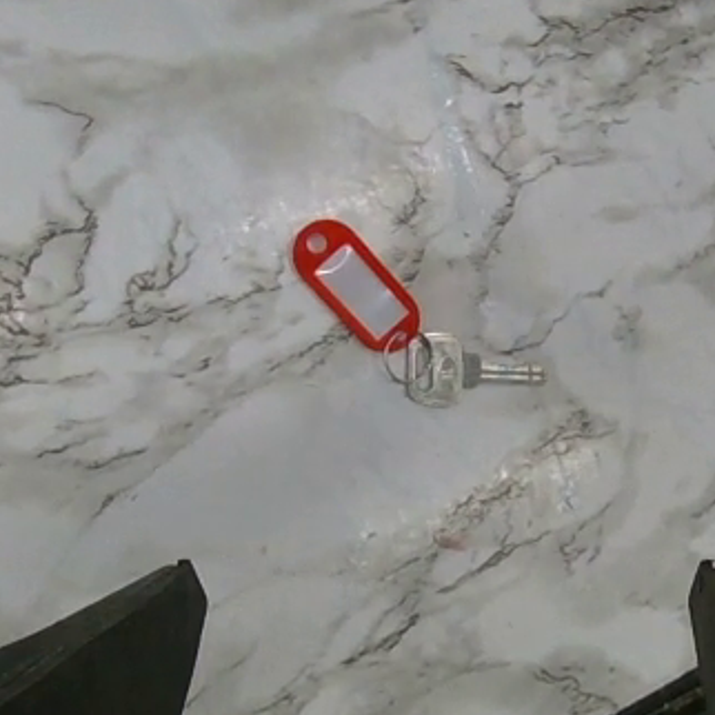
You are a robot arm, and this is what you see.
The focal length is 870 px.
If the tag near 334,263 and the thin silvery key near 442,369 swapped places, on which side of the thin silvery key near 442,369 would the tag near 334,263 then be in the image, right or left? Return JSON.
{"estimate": "right"}
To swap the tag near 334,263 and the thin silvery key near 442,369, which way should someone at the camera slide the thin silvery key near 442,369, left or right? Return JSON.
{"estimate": "left"}
